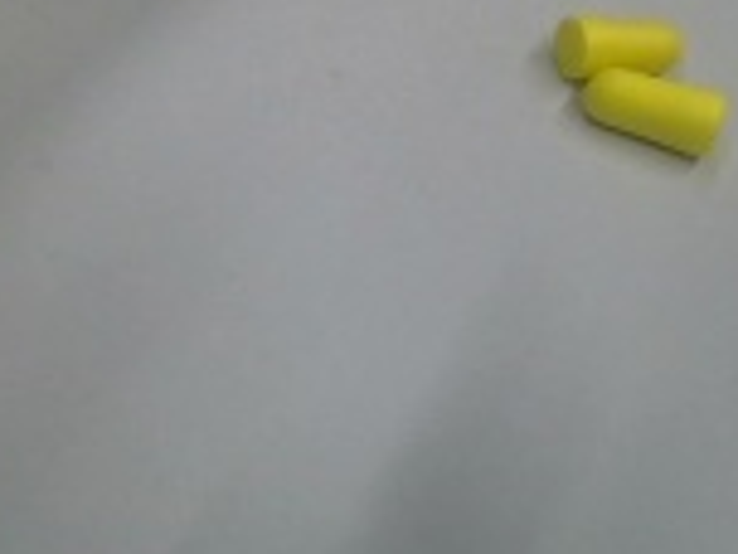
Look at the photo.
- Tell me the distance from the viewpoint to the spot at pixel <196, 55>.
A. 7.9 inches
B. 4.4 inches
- A
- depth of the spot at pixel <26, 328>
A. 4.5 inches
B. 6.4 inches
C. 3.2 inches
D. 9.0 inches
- B
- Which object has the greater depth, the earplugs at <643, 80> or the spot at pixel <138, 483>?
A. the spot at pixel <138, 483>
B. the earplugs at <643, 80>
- B
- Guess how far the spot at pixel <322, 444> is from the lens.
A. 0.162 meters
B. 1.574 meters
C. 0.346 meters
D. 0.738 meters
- A
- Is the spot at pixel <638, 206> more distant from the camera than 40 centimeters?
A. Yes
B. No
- B
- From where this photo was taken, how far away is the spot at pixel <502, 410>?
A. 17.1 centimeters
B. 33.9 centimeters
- A
